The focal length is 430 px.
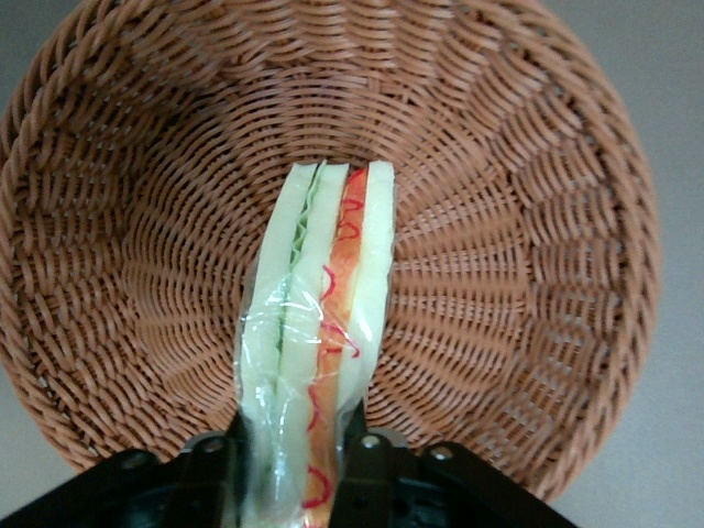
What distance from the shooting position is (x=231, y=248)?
8.90 inches

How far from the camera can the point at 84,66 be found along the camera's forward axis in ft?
0.564

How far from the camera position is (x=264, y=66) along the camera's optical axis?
205 mm

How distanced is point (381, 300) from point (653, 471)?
21.8 centimetres

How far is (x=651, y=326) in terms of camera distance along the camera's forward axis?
178 millimetres

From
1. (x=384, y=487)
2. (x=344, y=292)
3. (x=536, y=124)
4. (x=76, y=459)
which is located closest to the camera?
(x=384, y=487)

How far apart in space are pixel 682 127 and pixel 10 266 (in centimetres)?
32.7

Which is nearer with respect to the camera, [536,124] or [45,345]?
[536,124]

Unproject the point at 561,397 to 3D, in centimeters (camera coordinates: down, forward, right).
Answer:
(6.1, 20.2, 9.8)

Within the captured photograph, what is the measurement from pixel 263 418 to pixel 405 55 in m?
0.163

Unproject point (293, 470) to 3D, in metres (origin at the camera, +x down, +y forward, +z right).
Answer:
(0.061, 0.129, -0.019)

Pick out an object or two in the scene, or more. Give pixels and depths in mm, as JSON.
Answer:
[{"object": "basket", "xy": [528, 220], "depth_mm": 211}, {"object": "sandwich", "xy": [319, 330], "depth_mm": 147}]

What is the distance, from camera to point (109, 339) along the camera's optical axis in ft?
0.757

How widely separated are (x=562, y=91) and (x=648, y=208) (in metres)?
0.057

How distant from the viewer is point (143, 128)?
0.209 m

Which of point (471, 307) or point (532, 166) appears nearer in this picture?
point (532, 166)

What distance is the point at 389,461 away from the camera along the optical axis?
4.33 inches

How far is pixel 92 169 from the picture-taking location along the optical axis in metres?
0.204
